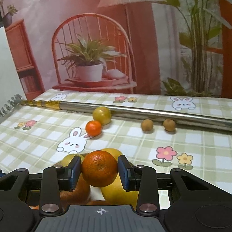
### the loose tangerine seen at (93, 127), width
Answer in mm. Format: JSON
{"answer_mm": 41}

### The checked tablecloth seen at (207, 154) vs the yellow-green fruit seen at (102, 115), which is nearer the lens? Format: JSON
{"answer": "checked tablecloth"}

